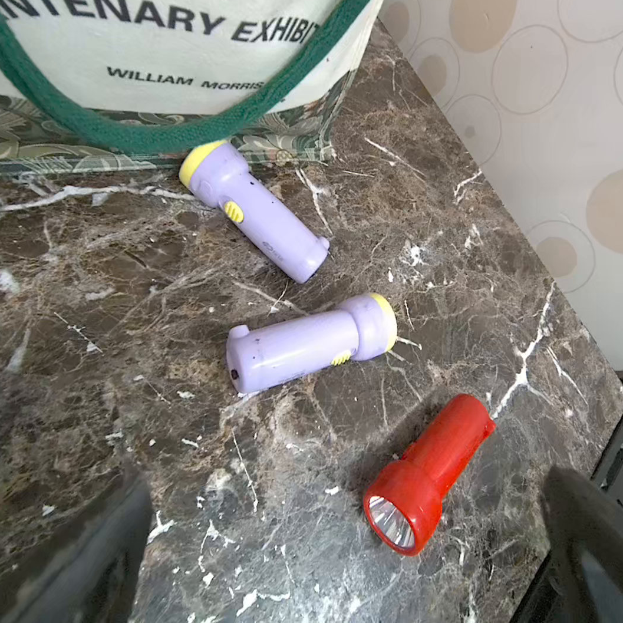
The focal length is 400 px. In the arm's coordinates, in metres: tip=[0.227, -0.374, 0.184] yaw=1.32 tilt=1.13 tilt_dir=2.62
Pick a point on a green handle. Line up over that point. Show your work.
Green handle: pixel (23, 73)
Spot straight below the gripper: (194, 525)
Offset right in the image: about -0.114 m
Offset up in the image: about 0.124 m
Image right, in the arm's axes = (cos(yaw), sin(yaw)) = (cos(1.32), sin(1.32)) = (0.248, 0.969)
Image up, in the arm's axes = (-sin(yaw), cos(yaw)) = (-0.969, 0.248)
Move = offset right * image right + offset up * image up = -0.114 * (0.248, 0.969) + 0.124 * (-0.969, 0.248) = (-0.148, -0.080) m
New position = tip + move = (0.227, -0.374) + (-0.148, -0.080) = (0.079, -0.454) m
Distance to move = sqrt((-0.148)^2 + (-0.080)^2) = 0.168 m
Lined up already (within 0.02 m)? 0.168 >= 0.02, so no
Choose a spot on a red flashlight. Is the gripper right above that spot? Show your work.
Red flashlight: pixel (404, 496)
Spot straight below the gripper: (194, 525)
Offset right in the image: about 0.114 m
Offset up in the image: about 0.016 m
Image right, in the arm's axes = (cos(yaw), sin(yaw)) = (cos(1.32), sin(1.32)) = (0.248, 0.969)
Image up, in the arm's axes = (-sin(yaw), cos(yaw)) = (-0.969, 0.248)
Move = offset right * image right + offset up * image up = 0.114 * (0.248, 0.969) + 0.016 * (-0.969, 0.248) = (0.013, 0.114) m
New position = tip + move = (0.227, -0.374) + (0.013, 0.114) = (0.240, -0.260) m
Distance to move = sqrt(0.013^2 + 0.114^2) = 0.115 m
Lined up (within 0.02 m)? 0.115 >= 0.02, so no
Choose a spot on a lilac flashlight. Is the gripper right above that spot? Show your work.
Lilac flashlight: pixel (282, 351)
Spot straight below the gripper: (194, 525)
Offset right in the image: about 0.028 m
Offset up in the image: about 0.089 m
Image right, in the arm's axes = (cos(yaw), sin(yaw)) = (cos(1.32), sin(1.32)) = (0.248, 0.969)
Image up, in the arm's axes = (-sin(yaw), cos(yaw)) = (-0.969, 0.248)
Move = offset right * image right + offset up * image up = 0.028 * (0.248, 0.969) + 0.089 * (-0.969, 0.248) = (-0.079, 0.049) m
New position = tip + move = (0.227, -0.374) + (-0.079, 0.049) = (0.148, -0.325) m
Distance to move = sqrt((-0.079)^2 + 0.049^2) = 0.093 m
Lined up (within 0.02 m)? 0.093 >= 0.02, so no
